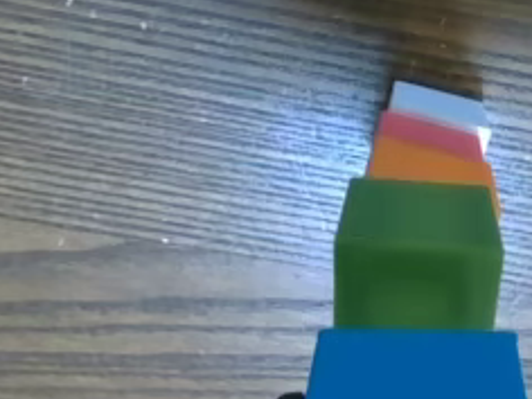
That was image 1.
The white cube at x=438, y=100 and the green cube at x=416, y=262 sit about 86 millimetres from each other.
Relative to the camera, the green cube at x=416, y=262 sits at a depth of 118 millimetres.
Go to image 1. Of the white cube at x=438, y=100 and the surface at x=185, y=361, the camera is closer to the white cube at x=438, y=100.
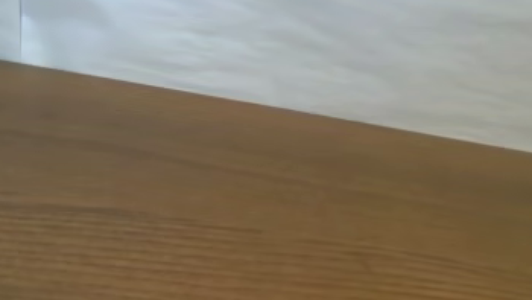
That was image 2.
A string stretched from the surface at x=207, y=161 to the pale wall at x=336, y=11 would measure 237 millimetres.
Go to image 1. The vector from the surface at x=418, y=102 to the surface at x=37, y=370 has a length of 161 millimetres.
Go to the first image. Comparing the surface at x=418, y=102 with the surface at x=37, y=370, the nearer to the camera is the surface at x=418, y=102.
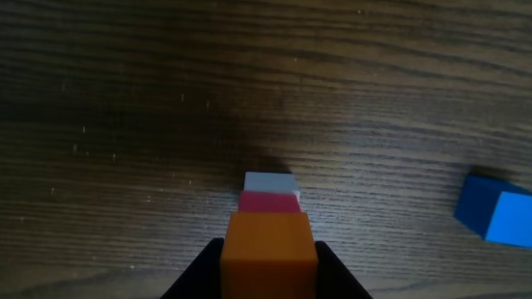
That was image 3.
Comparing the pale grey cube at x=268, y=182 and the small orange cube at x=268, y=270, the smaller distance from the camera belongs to the small orange cube.
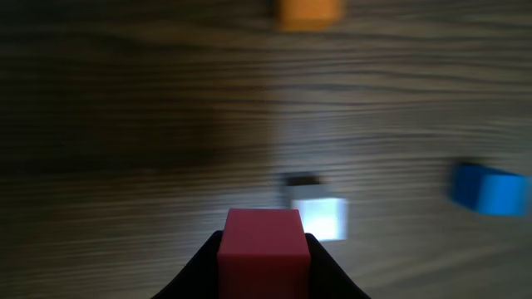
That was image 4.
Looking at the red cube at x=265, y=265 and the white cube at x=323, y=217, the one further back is the white cube.
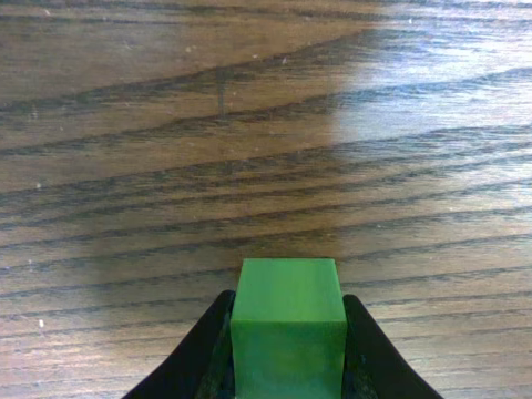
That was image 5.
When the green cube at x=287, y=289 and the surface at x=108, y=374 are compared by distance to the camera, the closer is the green cube at x=287, y=289.
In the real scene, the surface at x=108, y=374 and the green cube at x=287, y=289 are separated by 74 millimetres, point to point.
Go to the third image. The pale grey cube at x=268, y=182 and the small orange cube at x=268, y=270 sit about 74 millimetres from each other.
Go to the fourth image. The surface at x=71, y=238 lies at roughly 165 millimetres from the camera.
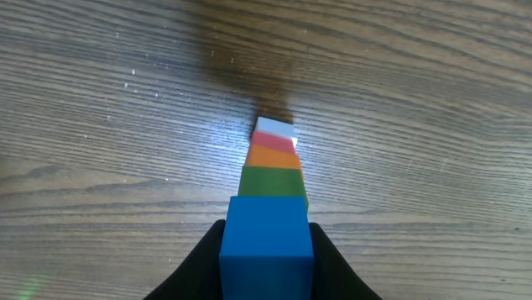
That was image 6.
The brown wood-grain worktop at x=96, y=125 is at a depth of 193 millimetres.
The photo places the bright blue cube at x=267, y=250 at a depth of 80 millimetres.
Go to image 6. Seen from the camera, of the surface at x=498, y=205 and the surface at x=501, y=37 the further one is the surface at x=498, y=205.
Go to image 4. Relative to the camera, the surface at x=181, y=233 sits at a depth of 173 millimetres.
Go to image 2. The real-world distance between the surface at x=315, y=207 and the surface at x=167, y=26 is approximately 281 millimetres.
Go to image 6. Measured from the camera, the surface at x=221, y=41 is 173 millimetres away.
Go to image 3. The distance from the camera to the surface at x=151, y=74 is 156 millimetres.
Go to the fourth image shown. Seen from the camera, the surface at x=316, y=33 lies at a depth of 162 millimetres.
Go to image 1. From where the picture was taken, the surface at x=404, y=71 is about 202 millimetres away.
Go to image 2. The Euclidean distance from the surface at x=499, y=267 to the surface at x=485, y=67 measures 279 millimetres.
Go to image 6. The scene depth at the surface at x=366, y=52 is 176 millimetres.
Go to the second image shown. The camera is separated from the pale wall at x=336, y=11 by 587 millimetres.
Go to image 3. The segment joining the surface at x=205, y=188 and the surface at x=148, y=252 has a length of 50 millimetres.
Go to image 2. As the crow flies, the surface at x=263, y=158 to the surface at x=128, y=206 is 167 millimetres.
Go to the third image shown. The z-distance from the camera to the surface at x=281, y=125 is 163 millimetres.
